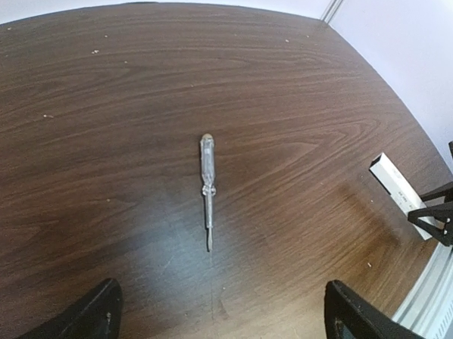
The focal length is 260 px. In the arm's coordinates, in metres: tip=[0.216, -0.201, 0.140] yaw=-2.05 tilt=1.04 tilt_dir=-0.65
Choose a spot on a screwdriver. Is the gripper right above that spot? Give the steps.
Screwdriver: at (207, 144)
Where the gripper would land: (179, 306)
Gap right in the image ≈ 0.017 m
Gap up in the image ≈ 0.172 m
Image right, in the arm's axes = (cos(yaw), sin(yaw)) = (cos(-2.05), sin(-2.05)) = (-0.461, -0.887)
Image up, in the arm's axes = (-sin(yaw), cos(yaw)) = (0.887, -0.461)
Move = gap right · image right + gap up · image up = 0.017 · (-0.461, -0.887) + 0.172 · (0.887, -0.461) = (0.145, -0.094) m
Target = tip + move = (0.216, -0.201) + (0.145, -0.094) = (0.361, -0.295) m
Distance to move = √(0.145² + (-0.094)²) = 0.173 m
Lined up (within 0.02 m)? 0.173 ≥ 0.02, so no
